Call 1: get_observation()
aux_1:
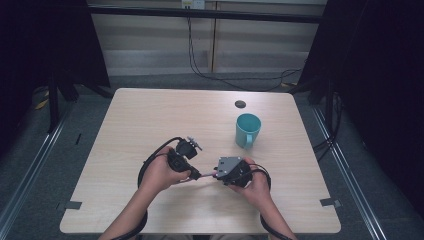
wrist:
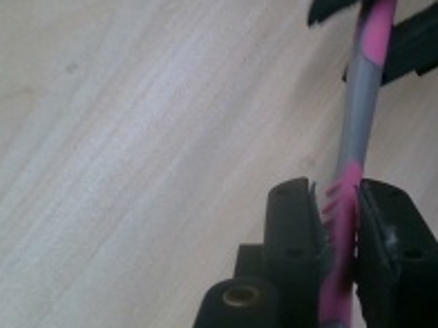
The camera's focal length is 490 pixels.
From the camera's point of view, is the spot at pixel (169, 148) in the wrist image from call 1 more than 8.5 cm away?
Yes.
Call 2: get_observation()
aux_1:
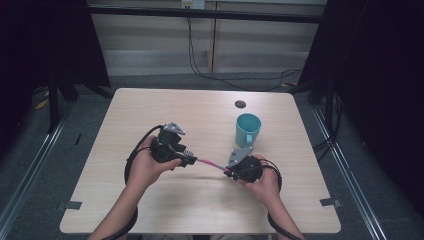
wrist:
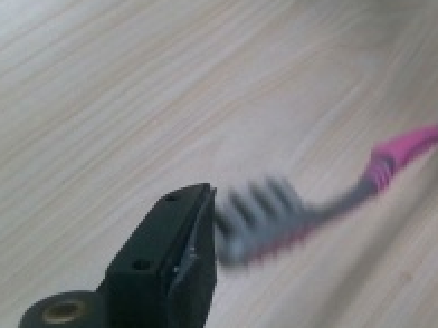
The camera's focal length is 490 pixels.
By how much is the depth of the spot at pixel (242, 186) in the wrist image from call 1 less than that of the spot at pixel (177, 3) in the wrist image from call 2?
11.0 cm.
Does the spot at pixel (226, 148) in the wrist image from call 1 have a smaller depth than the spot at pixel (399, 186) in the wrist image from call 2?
Yes.
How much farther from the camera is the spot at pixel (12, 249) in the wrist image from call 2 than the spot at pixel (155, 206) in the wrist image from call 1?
5.1 cm.
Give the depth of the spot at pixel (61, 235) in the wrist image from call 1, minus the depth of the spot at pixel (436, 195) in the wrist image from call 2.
-6.7 cm.
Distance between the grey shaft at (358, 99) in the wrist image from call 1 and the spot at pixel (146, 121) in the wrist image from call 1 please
8.5 cm.
